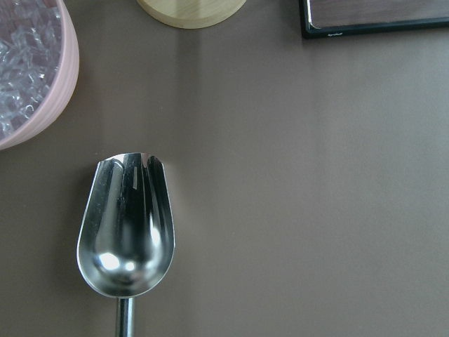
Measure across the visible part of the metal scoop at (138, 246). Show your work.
Actual size ≈ 9.6 cm
Opposite edges: (80, 233), (172, 254)
Size in pixels = √((172 − 80)² + (254 − 233)²) = 94 px
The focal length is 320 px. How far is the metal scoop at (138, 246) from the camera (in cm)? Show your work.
Distance from the camera = focal length × actual size / size in pixels = 320 × 9.6 / 94 = 32.7 cm
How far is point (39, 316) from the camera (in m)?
0.361
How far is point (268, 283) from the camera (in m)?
0.362
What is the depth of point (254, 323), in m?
0.361
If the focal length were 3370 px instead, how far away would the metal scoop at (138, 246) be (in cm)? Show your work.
Distance from the camera = focal length × actual size / size in pixels = 3370 × 9.6 / 94 = 344.2 cm
